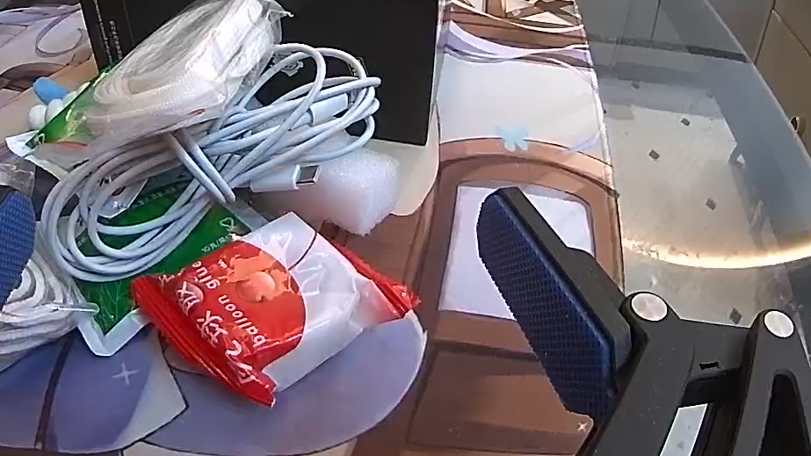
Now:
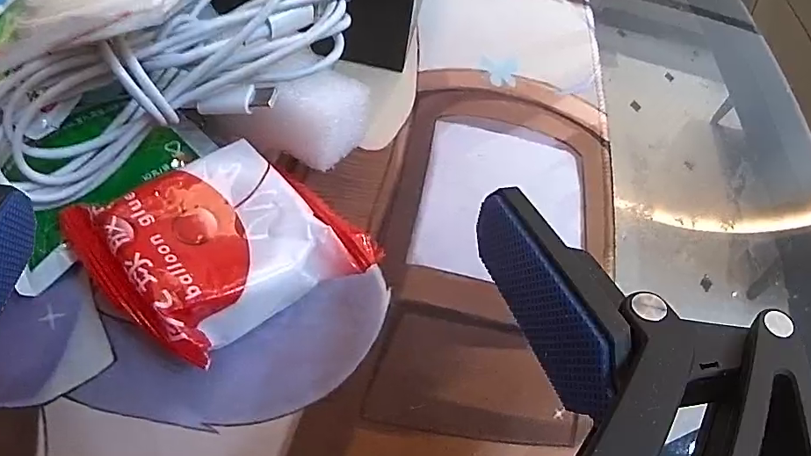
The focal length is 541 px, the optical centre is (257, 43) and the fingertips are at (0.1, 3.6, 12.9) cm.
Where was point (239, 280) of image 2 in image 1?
[297, 329]
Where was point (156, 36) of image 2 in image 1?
[212, 126]
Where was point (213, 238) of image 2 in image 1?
[271, 296]
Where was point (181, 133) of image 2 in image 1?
[234, 210]
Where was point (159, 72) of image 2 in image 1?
[214, 157]
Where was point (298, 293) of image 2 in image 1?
[347, 339]
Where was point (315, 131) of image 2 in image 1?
[353, 201]
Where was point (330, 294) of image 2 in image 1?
[374, 340]
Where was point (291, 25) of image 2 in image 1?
[329, 111]
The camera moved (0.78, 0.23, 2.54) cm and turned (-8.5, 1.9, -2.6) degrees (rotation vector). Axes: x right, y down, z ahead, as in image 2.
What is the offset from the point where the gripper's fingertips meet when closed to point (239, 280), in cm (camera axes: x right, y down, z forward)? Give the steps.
In image 1: (297, 329)
Lens distortion: too large to triangulate
Depth ≈ 12.1 cm
Right of the camera ≈ -0.4 cm
Down from the camera ≈ 5.7 cm
Offset = (right, down, depth) − fingertips = (-0.4, 5.7, 12.1) − (0.1, 3.6, 12.9) = (-0.5, 2.1, -0.8) cm
Between the fingers? maybe
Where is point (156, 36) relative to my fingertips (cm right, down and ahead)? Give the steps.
In image 1: (212, 126)
Lens distortion: small
Without the rotation = (212, 126) rotated by (8.5, -1.9, 2.6) degrees = (193, 43)
Disparity in x = 193 − 156 = 37 px
Pixels from centre = 193 − 257 = -64 px
Depth = (focal length × move right − pixels from centre × move ahead) / disparity = (541 × 0.78 − (-64) × 2.54) / 37 = (421.98 − (-162.56)) / 37 = 584.54 / 37 = 15.8 cm
Right of the camera = (x − centre x) × depth / focal length = (156 − 257) × 15.8 / 541 = -2.9 cm
Down from the camera = (y − centre y) × depth / focal length = (36 − 43) × 15.8 / 541 = -0.2 cm
Offset = (right, down, depth) − fingertips = (-2.9, -0.2, 15.8) − (0.1, 3.6, 12.9) = (-3.0, -3.8, 2.9) cm
Between the fingers? no
